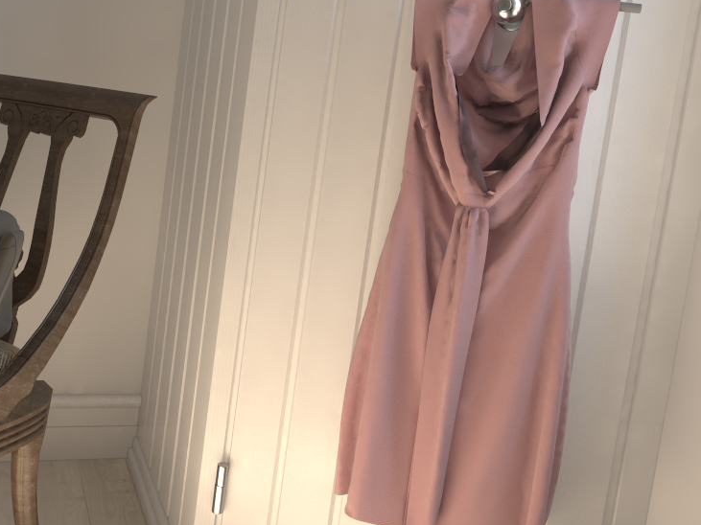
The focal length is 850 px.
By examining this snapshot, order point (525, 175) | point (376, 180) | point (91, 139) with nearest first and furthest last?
point (525, 175) → point (376, 180) → point (91, 139)

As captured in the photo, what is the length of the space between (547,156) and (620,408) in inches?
16.9

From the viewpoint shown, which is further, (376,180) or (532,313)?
(376,180)

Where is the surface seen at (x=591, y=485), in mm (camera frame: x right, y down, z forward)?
(374, 345, 1379)

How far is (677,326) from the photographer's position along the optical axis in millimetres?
1379

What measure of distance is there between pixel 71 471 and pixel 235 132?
99 centimetres

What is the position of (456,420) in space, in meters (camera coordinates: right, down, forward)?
(0.16, 0.23, 1.29)

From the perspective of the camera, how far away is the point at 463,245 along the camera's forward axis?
48.0 inches

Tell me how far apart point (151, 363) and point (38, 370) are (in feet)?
2.32

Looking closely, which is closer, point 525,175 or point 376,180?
point 525,175

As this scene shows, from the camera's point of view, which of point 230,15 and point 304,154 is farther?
point 230,15

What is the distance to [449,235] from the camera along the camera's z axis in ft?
4.13

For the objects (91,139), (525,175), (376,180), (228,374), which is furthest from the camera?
(91,139)

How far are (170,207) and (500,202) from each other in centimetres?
92

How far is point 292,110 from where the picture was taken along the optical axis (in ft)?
4.48

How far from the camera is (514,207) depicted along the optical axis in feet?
4.05

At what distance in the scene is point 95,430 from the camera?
204 cm

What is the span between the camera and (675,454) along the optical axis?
1388mm

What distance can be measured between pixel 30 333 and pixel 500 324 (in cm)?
117

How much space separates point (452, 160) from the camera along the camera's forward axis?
3.92 ft

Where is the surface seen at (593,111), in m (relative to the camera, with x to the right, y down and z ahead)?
(0.35, -0.22, 1.23)

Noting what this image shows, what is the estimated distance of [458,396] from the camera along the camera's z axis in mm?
1275

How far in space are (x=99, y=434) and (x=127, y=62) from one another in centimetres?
89
